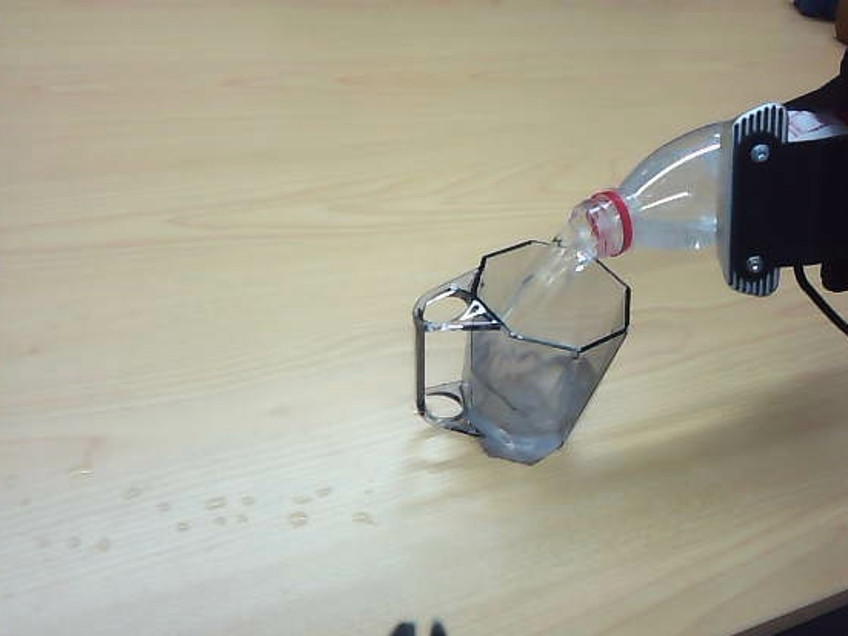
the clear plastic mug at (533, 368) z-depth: 33.9 cm
